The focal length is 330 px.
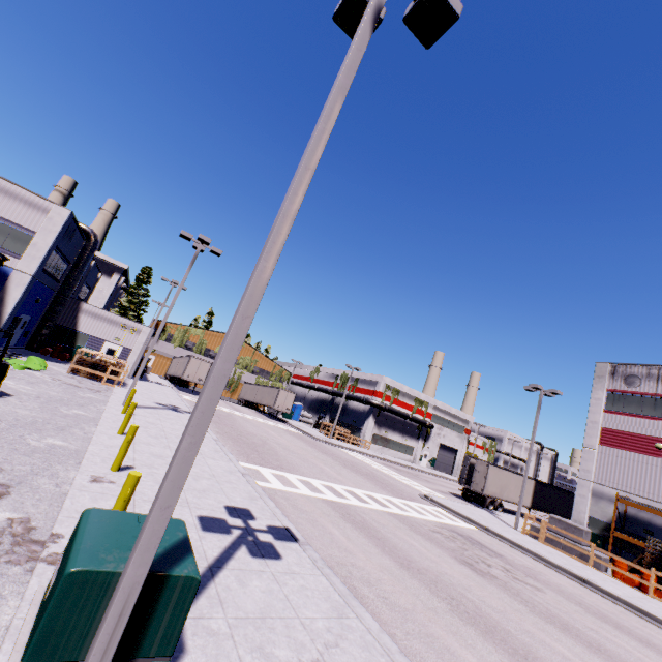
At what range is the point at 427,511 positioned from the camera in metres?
19.3

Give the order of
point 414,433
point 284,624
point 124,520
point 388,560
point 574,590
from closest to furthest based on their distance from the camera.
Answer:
point 124,520 → point 284,624 → point 388,560 → point 574,590 → point 414,433

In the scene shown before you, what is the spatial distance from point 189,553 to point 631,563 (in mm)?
23808

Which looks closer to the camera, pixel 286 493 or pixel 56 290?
pixel 286 493

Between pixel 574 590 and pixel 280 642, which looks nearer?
pixel 280 642

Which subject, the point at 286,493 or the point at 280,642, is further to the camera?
the point at 286,493

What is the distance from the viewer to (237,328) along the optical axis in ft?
11.7

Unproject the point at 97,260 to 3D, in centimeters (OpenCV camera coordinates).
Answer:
(-4213, -1280, 5978)

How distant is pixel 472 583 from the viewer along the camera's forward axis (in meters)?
10.4

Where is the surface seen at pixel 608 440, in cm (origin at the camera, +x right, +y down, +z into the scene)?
(2231, 877, 2659)

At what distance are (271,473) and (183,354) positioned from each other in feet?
139

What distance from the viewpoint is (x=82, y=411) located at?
13875 mm

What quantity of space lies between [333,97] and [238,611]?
7445mm

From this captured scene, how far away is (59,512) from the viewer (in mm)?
6125

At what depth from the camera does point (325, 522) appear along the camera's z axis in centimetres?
1117

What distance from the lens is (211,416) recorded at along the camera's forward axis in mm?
3402

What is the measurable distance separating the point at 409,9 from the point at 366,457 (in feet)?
125

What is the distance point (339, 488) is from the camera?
17109 mm

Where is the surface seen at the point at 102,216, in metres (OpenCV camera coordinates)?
(-45.09, -22.60, 65.44)

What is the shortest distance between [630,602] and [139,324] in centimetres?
3744

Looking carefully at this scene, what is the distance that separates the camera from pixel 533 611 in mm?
9867

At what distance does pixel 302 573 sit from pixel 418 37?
33.8ft

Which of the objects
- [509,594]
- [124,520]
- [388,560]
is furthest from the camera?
[509,594]
